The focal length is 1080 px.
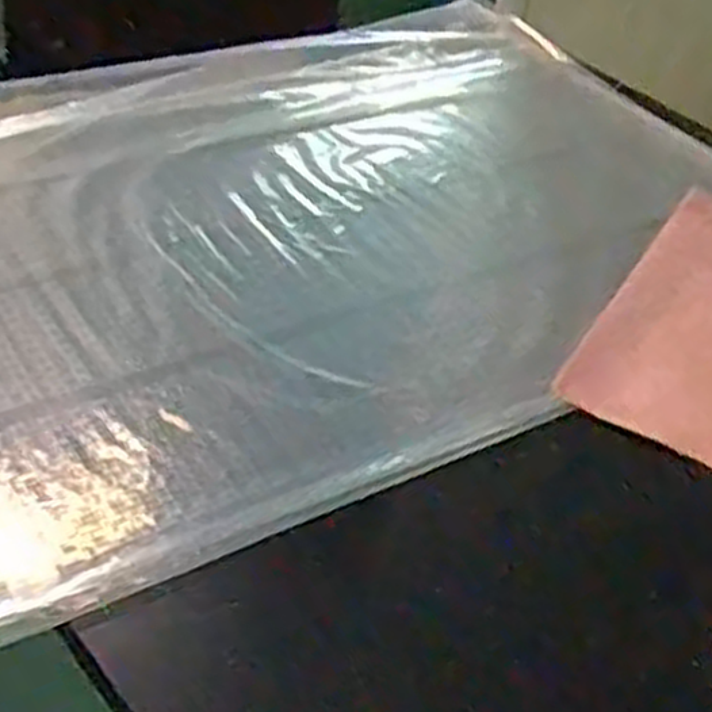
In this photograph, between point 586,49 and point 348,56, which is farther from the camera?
point 586,49

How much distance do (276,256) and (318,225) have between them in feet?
0.185

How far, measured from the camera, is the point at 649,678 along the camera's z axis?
505 millimetres

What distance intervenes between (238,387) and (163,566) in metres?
0.150

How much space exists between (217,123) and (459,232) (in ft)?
0.764

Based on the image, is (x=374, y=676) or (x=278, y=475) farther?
(x=278, y=475)

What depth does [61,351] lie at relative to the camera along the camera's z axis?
636 mm

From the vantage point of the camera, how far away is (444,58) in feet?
3.416

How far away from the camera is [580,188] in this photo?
2.823ft

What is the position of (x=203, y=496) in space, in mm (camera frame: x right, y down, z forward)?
(-76, 71, 544)

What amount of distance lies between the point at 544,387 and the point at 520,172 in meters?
0.305

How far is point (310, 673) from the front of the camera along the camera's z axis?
500mm

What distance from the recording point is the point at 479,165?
0.895 metres

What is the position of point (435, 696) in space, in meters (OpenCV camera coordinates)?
(0.037, 0.160, 0.504)

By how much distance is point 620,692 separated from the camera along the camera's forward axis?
50.4 centimetres

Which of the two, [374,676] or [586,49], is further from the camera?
[586,49]

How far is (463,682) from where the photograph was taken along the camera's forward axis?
19.99 inches

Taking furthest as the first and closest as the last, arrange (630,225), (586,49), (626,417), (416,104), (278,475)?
(586,49) → (416,104) → (630,225) → (626,417) → (278,475)

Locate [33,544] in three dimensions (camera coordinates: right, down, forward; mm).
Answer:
(-152, 89, 513)

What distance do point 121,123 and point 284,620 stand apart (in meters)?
0.485

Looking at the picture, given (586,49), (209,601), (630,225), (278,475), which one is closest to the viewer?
(209,601)

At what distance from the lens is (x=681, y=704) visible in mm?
496

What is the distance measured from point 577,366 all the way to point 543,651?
0.198 m
